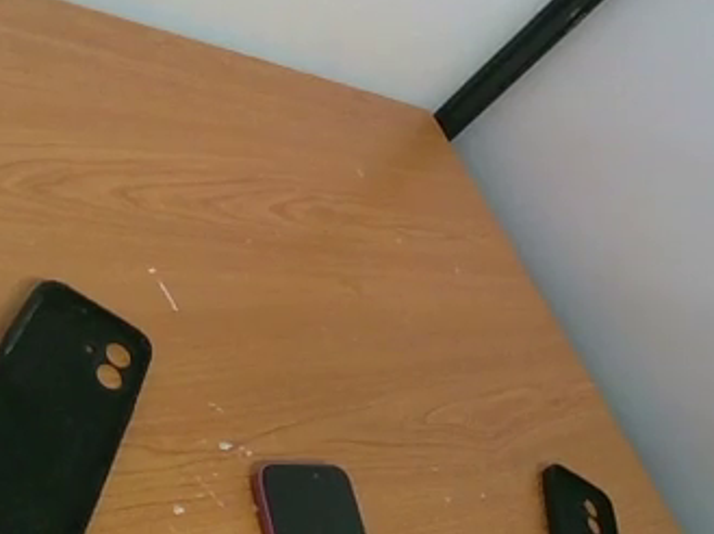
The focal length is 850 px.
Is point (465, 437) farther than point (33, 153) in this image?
Yes

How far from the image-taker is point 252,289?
1.960ft

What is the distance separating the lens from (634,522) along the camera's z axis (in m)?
0.76

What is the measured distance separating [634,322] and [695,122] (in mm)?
211

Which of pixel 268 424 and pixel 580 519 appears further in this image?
pixel 580 519

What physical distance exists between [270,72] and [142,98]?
19.1 cm

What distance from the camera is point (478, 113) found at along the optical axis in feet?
3.37

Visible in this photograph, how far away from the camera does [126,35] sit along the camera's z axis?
2.238ft

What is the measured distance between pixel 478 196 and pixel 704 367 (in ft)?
0.97

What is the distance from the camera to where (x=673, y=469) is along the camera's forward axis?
84.8 centimetres

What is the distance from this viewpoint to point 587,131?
0.94 m

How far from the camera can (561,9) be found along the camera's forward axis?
37.24 inches

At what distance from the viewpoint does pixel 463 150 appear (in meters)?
1.04

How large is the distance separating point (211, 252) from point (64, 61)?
0.18 meters

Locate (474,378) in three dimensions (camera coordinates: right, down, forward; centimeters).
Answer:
(9.9, 9.4, 72.2)

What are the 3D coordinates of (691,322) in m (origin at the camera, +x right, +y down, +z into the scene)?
(0.332, 0.055, 0.850)

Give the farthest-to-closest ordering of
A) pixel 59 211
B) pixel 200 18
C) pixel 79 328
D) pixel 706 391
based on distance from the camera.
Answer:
1. pixel 706 391
2. pixel 200 18
3. pixel 59 211
4. pixel 79 328

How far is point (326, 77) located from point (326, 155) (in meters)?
0.14

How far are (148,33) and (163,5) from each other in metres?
0.03

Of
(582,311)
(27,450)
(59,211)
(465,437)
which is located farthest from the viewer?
(582,311)

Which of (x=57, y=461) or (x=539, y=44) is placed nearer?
(x=57, y=461)

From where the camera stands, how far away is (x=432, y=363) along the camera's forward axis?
694mm

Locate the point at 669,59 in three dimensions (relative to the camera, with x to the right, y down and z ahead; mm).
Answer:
(323, -214, 883)
